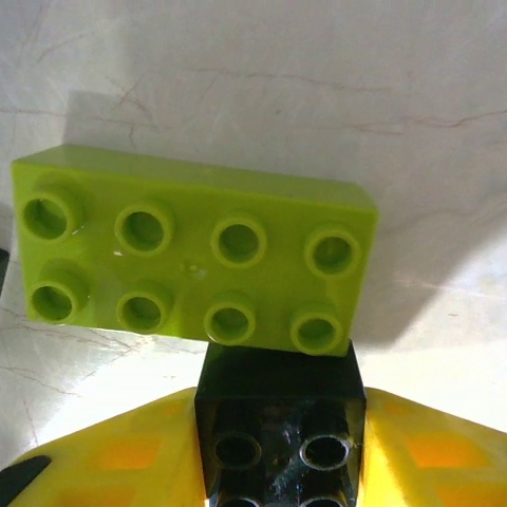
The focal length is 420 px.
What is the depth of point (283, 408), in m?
0.075
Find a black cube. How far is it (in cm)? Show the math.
Location: (281, 414)
Endpoints: (196, 425), (362, 425)
Apparent span = 362 - 196 = 166 px
Actual span ~ 3.1 cm
Distance from the camera = focal length * actual span / apparent span = 420 * 3.1 / 166 = 7.8 cm
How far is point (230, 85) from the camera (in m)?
0.081
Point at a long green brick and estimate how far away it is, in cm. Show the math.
Location: (138, 243)
Endpoints: (18, 228), (363, 272)
Apparent span = sqrt((363 - 18)**2 + (272 - 228)**2) = 348 px
Actual span ~ 6.1 cm
Distance from the camera = focal length * actual span / apparent span = 420 * 6.1 / 348 = 7.4 cm
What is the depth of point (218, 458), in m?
0.078
